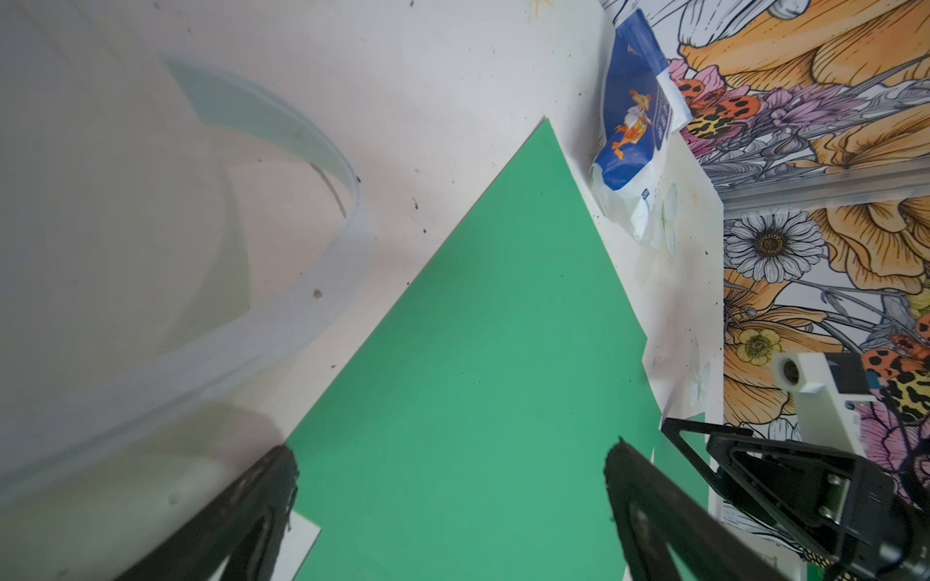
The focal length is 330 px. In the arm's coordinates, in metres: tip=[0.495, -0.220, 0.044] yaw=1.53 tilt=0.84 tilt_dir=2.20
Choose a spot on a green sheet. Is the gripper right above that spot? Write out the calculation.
Green sheet: pixel (460, 432)
Going straight down, the gripper lands at: (394, 428)
Gap right in the image ≈ 0.032 m
Gap up in the image ≈ -0.011 m
Image right, in the arm's axes = (cos(yaw), sin(yaw)) = (cos(1.53), sin(1.53)) = (0.041, 0.999)
Image up, in the arm's axes = (-sin(yaw), cos(yaw)) = (-0.999, 0.041)
Move = gap right × image right + gap up × image up = 0.032 × (0.041, 0.999) + (-0.011) × (-0.999, 0.041) = (0.012, 0.032) m
Target = tip + move = (0.495, -0.220) + (0.012, 0.032) = (0.507, -0.188) m
Distance to move = √(0.012² + 0.032²) = 0.034 m
Lined up (within 0.02 m)? 0.034 ≥ 0.02, so no
